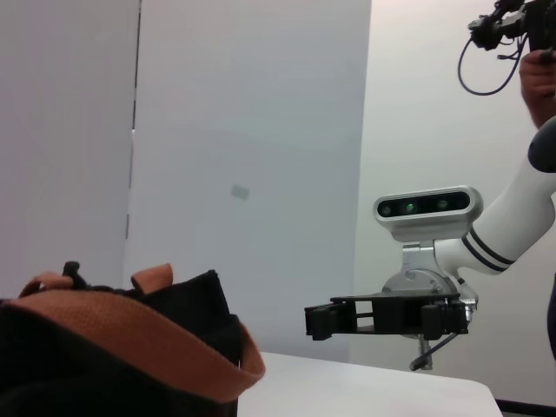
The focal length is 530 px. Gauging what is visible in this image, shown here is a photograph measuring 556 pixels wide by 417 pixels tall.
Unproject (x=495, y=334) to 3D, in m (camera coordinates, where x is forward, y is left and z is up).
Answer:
(2.394, -1.000, -0.552)

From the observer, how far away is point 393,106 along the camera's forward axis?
86.77 inches

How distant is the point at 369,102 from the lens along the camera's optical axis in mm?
2224

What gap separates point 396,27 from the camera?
2.18m

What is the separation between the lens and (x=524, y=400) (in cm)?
240.6

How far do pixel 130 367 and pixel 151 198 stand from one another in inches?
28.71

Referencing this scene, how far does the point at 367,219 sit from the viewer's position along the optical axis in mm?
2258

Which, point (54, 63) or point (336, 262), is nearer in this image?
point (54, 63)

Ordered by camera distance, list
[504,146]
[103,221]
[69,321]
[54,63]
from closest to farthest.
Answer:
[69,321] → [54,63] → [103,221] → [504,146]

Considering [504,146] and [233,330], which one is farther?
[504,146]

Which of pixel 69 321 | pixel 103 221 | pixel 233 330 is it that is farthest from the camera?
pixel 103 221

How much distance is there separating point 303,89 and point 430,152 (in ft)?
4.60

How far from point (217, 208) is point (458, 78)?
155.2 cm

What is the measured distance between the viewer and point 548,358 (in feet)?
7.81

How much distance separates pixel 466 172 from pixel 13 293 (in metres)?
1.89

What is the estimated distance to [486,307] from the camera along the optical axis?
2388 mm

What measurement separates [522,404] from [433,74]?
1556mm

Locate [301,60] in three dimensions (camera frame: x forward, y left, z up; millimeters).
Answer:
(916, -50, 260)

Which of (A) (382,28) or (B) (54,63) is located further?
(A) (382,28)

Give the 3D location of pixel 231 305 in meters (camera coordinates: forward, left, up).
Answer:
(0.934, 0.072, -0.167)

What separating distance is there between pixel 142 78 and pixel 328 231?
1.400ft

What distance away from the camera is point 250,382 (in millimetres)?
312

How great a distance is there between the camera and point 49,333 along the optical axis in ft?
0.74
